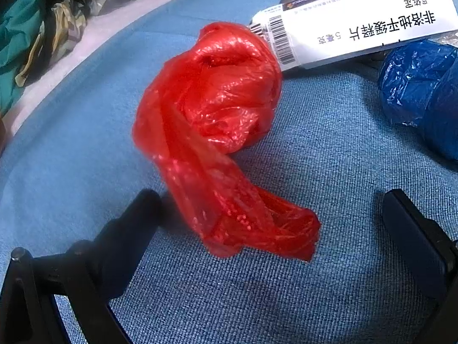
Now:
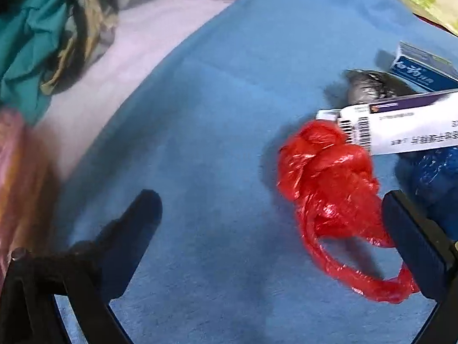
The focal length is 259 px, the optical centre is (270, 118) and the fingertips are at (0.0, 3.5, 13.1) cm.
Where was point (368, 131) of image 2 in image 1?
[283, 30]
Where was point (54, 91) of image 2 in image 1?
[26, 82]
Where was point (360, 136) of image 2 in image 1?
[274, 38]
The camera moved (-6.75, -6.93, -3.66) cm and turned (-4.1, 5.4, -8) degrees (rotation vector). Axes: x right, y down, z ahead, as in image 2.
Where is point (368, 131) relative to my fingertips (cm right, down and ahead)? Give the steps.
Same point in image 1: (283, 30)
Lens distortion: small
With the camera's turn undone = (283, 30) rotated by (4.1, -5.4, 8) degrees = (272, 10)
Shift in y = 10 - 131 = -121 px
Pixels from centre = 10 - 118 = -108 px
Depth = (focal length · move down - pixels from centre · move ahead) / shift = (259 · (-6.93) - (-108) · (-3.66)) / (-121) = (-1794.87 - 395.28) / (-121) = -2190.15 / (-121) = 18.1 cm
Right of the camera ≈ 7.2 cm
Down from the camera ≈ 1.0 cm
Offset = (right, down, depth) - fingertips = (7.2, 1.0, 18.1) - (0.0, 3.5, 13.1) = (7.2, -2.5, 5.0) cm
Between the fingers? no
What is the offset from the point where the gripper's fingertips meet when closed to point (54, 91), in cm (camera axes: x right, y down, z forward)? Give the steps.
Same point in image 1: (26, 82)
Lens distortion: too large to triangulate
Depth by eye ≈ 20.8 cm
Right of the camera ≈ -23.6 cm
Down from the camera ≈ -2.9 cm
Offset = (right, down, depth) - fingertips = (-23.6, -2.9, 20.8) - (0.0, 3.5, 13.1) = (-23.6, -6.4, 7.7) cm
Between the fingers? no
